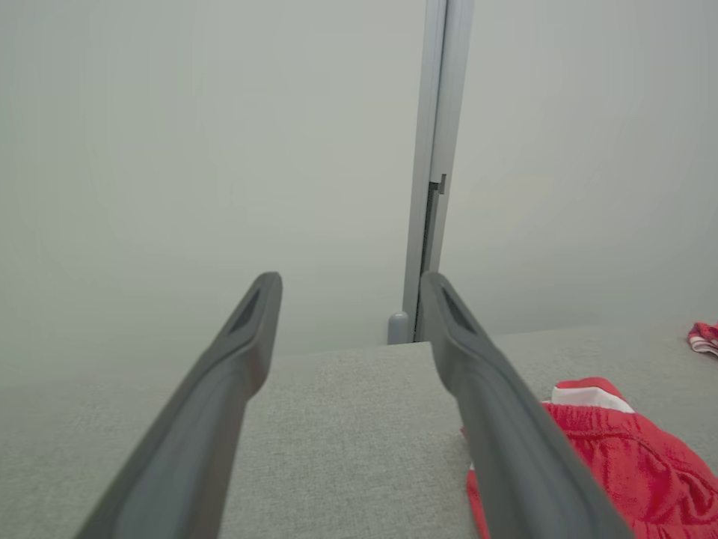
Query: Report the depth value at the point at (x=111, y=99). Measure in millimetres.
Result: 483
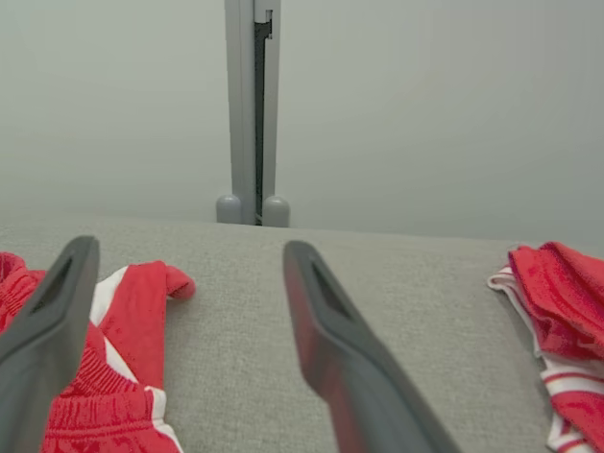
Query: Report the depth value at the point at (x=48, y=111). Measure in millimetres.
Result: 636
